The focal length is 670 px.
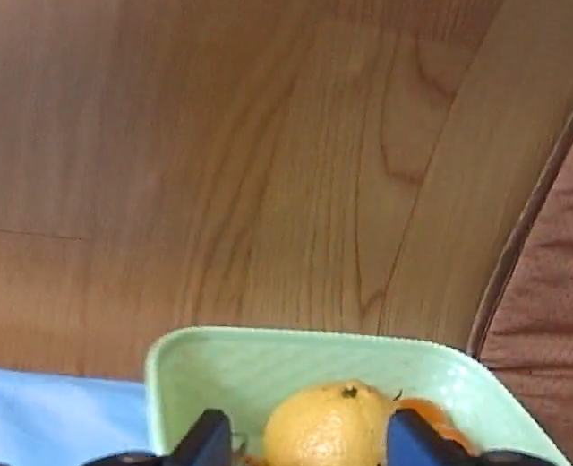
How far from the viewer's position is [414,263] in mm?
398

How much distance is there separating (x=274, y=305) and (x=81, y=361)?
11.7 cm

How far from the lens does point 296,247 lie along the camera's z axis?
1.237 feet

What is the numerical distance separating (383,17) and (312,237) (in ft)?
0.428

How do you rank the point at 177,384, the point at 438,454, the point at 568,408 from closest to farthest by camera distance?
the point at 438,454 < the point at 177,384 < the point at 568,408

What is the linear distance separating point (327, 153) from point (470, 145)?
0.274 feet

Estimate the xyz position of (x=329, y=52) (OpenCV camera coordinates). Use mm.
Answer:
(20, -87, 314)

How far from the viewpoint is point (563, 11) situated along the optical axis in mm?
318

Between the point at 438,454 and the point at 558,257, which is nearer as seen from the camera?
the point at 438,454

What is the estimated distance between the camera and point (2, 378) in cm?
30.2

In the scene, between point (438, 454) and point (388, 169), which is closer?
point (438, 454)

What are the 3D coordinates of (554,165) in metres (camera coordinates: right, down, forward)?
(0.160, -0.042, 0.376)

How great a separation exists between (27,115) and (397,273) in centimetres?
23.1

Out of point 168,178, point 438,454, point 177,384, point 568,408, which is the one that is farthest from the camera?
point 568,408

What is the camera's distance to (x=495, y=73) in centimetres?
34.1

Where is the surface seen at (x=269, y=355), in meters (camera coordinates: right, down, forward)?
(-0.008, 0.057, 0.311)

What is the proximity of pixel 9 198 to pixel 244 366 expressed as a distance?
0.148 metres

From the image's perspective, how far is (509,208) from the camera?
0.393 metres

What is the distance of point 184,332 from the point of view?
0.292 metres

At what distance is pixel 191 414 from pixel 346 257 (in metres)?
0.147

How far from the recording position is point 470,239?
39.9cm

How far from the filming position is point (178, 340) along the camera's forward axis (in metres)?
0.289
